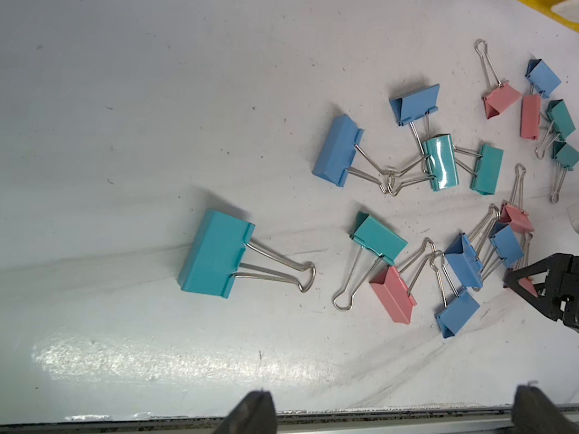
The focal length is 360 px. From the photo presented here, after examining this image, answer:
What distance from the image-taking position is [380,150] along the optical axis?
319 millimetres

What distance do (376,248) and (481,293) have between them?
17.8 centimetres

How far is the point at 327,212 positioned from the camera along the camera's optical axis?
304mm

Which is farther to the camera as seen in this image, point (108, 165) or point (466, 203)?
point (466, 203)

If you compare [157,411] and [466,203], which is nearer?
[157,411]

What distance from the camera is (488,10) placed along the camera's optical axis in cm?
35.7

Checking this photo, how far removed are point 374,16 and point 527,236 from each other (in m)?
0.33

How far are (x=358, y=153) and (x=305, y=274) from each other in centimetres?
10.8

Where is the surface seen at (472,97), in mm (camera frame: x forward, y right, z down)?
(358, 204, -126)

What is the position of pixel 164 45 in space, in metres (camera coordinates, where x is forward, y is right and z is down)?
(0.254, -0.076, -0.104)

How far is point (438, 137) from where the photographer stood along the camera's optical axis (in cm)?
32.6

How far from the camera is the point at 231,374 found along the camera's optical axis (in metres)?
0.29

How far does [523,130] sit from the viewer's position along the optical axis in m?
0.39

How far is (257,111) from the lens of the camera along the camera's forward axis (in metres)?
0.28

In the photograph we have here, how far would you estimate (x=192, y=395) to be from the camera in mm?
280

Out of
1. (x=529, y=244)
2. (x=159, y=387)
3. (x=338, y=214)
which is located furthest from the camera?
(x=529, y=244)

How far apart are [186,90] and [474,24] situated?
1.008 ft

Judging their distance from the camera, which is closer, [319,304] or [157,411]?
[157,411]

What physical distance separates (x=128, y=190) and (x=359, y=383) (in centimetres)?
24.0

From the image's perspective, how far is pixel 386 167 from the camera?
0.32 metres

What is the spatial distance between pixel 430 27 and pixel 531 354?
1.386 feet

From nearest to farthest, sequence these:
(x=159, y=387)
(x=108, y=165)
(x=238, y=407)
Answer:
(x=238, y=407) → (x=108, y=165) → (x=159, y=387)

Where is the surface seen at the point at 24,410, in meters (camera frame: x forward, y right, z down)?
(0.250, -0.141, 0.100)
